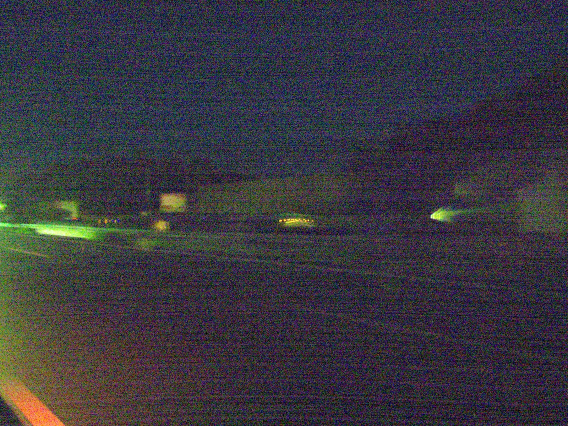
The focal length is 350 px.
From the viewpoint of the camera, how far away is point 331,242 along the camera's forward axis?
12089mm

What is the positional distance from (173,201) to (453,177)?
40.2 meters

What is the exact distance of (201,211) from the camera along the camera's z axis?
5603 cm

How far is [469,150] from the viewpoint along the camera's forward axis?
30014 millimetres

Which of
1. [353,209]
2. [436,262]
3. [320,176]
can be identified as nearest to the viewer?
[436,262]

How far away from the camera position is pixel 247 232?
14518 mm

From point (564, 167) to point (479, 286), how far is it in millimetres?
25610

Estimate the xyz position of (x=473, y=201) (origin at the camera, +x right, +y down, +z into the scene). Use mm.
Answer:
(15681, -910, 30413)

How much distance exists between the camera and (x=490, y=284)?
7885mm

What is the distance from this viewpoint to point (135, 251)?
16.1 meters

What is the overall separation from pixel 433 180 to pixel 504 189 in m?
5.53

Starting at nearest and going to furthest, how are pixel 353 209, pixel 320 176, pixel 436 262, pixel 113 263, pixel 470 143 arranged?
pixel 436 262, pixel 113 263, pixel 470 143, pixel 353 209, pixel 320 176

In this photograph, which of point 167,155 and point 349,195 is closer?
point 349,195

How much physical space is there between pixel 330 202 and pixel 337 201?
0.81 meters

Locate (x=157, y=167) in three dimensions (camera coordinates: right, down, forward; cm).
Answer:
(-2301, -806, 6315)

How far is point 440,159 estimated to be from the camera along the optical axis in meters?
32.0

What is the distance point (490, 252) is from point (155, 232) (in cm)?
1484

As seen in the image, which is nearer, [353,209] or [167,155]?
[353,209]

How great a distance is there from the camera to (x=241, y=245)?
15230mm

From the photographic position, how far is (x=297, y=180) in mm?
44114

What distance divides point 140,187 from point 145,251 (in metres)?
55.9

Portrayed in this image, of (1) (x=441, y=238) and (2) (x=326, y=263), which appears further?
(2) (x=326, y=263)

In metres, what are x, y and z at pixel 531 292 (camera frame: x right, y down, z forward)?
(4.70, 1.48, 7.06)
